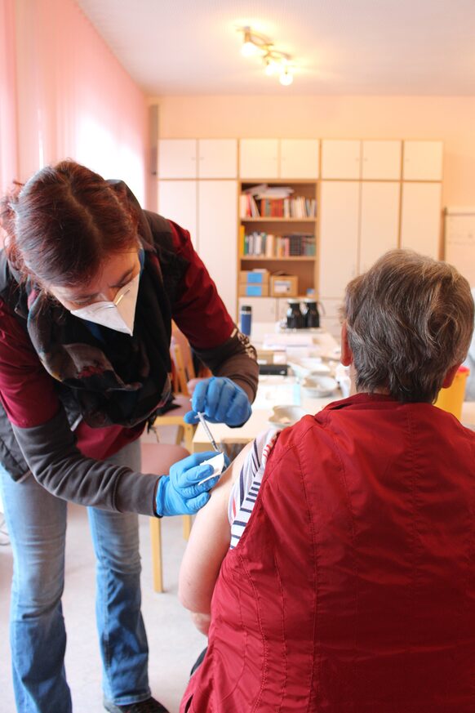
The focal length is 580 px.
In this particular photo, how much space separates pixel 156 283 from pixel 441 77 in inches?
203

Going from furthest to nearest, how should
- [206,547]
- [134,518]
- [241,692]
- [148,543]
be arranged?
[148,543], [134,518], [206,547], [241,692]

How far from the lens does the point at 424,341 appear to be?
2.75 feet

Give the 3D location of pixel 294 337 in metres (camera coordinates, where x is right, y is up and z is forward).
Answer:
(0.34, 0.11, 3.48)

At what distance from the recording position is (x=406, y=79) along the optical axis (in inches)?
215

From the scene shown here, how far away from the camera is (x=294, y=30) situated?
4.23 m

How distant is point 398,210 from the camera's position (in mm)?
5852

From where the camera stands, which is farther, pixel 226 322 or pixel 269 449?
pixel 226 322

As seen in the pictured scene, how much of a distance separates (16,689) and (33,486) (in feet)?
1.57

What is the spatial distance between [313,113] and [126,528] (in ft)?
18.2

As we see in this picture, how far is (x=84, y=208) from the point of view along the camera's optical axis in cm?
99

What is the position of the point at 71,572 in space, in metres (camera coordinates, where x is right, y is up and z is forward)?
(-0.70, -0.91, 2.44)

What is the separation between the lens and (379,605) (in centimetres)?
74

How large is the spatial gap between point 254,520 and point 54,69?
3.50 m

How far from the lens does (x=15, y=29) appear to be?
3027 mm

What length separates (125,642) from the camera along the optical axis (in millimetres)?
1501

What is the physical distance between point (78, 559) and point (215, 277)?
3.90 m

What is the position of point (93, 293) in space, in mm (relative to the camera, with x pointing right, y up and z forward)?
(-272, 119, 1095)

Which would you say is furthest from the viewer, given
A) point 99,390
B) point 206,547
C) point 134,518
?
point 134,518

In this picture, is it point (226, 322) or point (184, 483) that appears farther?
point (226, 322)

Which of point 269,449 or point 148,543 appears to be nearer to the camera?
point 269,449

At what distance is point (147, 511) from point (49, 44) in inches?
127

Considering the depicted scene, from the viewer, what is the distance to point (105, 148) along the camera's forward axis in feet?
15.2
